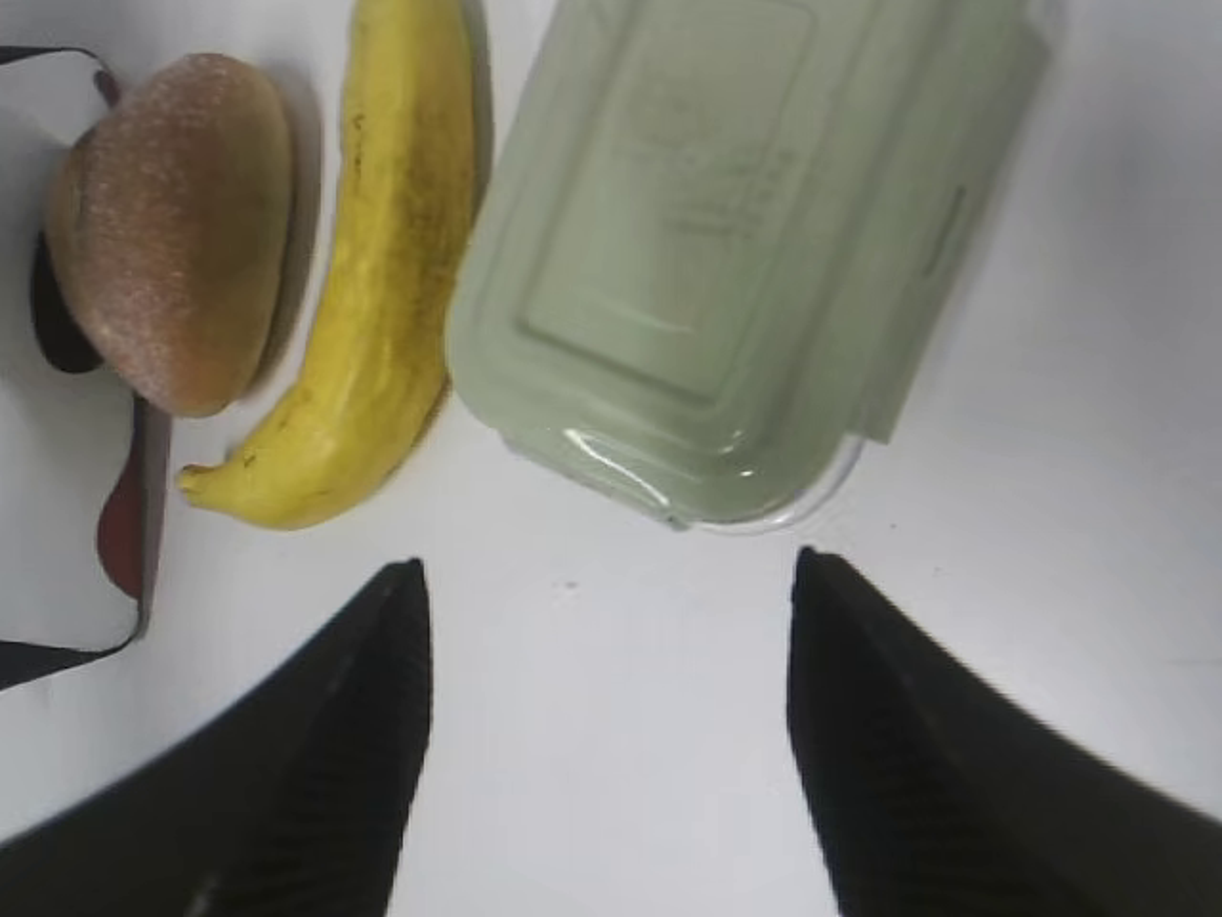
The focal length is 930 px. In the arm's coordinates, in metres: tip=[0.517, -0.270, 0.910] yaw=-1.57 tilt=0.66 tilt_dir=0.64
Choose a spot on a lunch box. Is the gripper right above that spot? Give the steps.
Lunch box: pixel (745, 251)
Spot straight below the gripper: (807, 561)
Offset right in the picture ≈ 0.001 m
Offset up in the picture ≈ 0.065 m
Picture right, in the arm's axes = (cos(yaw), sin(yaw)) = (cos(-1.57), sin(-1.57)) = (0.001, -1.000)
Picture up, in the arm's axes = (-sin(yaw), cos(yaw)) = (1.000, 0.001)
Move = offset right × picture right + offset up × picture up = 0.001 × (0.001, -1.000) + 0.065 × (1.000, 0.001) = (0.065, -0.001) m
Goal = tip + move = (0.517, -0.270) + (0.065, -0.001) = (0.582, -0.271) m
Length of the move = √(0.065² + (-0.001)²) = 0.065 m
Lined up (within 0.02 m)? 0.065 ≥ 0.02, so no
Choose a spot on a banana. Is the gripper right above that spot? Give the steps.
Banana: pixel (384, 287)
Spot straight below the gripper: (807, 561)
Offset right in the picture ≈ -0.109 m
Offset up in the picture ≈ 0.074 m
Picture right, in the arm's axes = (cos(yaw), sin(yaw)) = (cos(-1.57), sin(-1.57)) = (0.001, -1.000)
Picture up, in the arm's axes = (-sin(yaw), cos(yaw)) = (1.000, 0.001)
Move = offset right × picture right + offset up × picture up = -0.109 × (0.001, -1.000) + 0.074 × (1.000, 0.001) = (0.074, 0.109) m
Goal = tip + move = (0.517, -0.270) + (0.074, 0.109) = (0.591, -0.161) m
Length of the move = √(0.074² + 0.109²) = 0.132 m
Lined up (within 0.02 m)? 0.132 ≥ 0.02, so no
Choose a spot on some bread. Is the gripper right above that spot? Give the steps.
Bread: pixel (174, 230)
Spot straight below the gripper: (807, 561)
Offset right in the picture ≈ -0.172 m
Offset up in the picture ≈ 0.094 m
Picture right, in the arm's axes = (cos(yaw), sin(yaw)) = (cos(-1.57), sin(-1.57)) = (0.001, -1.000)
Picture up, in the arm's axes = (-sin(yaw), cos(yaw)) = (1.000, 0.001)
Move = offset right × picture right + offset up × picture up = -0.172 × (0.001, -1.000) + 0.094 × (1.000, 0.001) = (0.094, 0.172) m
Goal = tip + move = (0.517, -0.270) + (0.094, 0.172) = (0.611, -0.098) m
Length of the move = √(0.094² + 0.172²) = 0.196 m
Lined up (within 0.02 m)? 0.196 ≥ 0.02, so no
